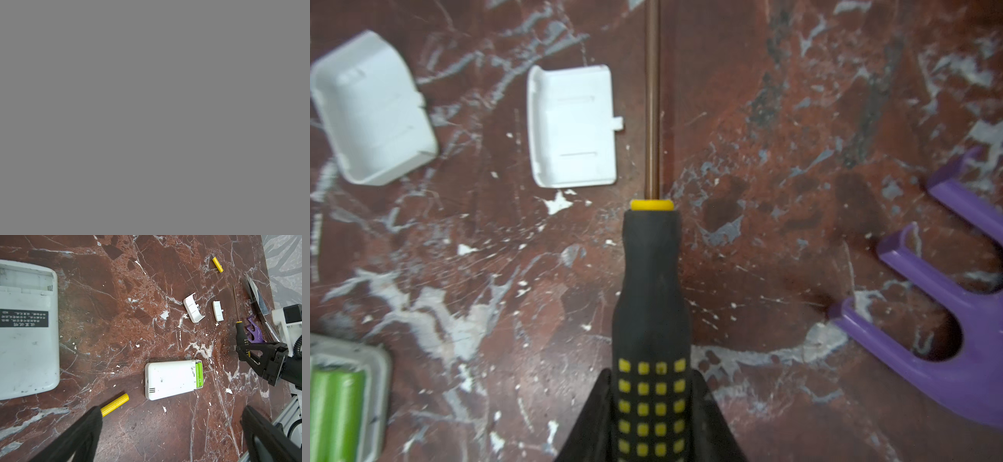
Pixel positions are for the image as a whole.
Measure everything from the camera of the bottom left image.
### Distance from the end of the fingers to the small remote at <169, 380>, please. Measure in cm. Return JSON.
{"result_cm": 15.2}

